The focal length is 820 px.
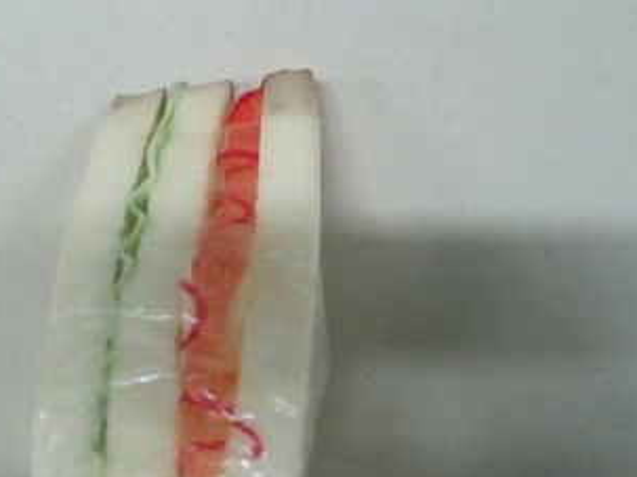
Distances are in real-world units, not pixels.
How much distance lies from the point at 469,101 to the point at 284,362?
0.087m

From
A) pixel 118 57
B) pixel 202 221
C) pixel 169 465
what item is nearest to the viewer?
pixel 169 465

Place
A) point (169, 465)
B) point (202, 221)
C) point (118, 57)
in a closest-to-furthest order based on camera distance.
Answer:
point (169, 465), point (202, 221), point (118, 57)

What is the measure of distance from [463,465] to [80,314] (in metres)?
0.111

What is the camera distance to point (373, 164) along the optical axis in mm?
190

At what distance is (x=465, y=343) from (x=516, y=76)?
2.45 inches

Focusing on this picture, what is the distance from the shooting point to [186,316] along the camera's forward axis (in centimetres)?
13.3

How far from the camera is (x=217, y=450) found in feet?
0.399

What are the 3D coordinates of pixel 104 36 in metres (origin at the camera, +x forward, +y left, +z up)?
(0.183, 0.048, 0.045)

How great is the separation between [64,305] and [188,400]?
0.029 m

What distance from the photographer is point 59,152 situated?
0.612 feet

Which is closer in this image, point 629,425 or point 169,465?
point 169,465

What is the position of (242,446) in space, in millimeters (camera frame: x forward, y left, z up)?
(122, 12, -32)

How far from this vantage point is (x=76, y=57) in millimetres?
183

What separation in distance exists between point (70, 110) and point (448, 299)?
9.8 cm

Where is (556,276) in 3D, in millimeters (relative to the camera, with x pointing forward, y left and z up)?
(196, -55, -9)

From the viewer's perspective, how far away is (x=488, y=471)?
20.3 centimetres

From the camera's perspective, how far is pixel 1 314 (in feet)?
0.632

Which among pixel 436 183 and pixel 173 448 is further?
pixel 436 183

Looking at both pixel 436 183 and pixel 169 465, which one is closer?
pixel 169 465

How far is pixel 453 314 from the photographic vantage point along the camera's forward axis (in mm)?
196

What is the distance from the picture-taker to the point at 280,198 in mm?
148

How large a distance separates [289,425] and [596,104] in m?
0.110
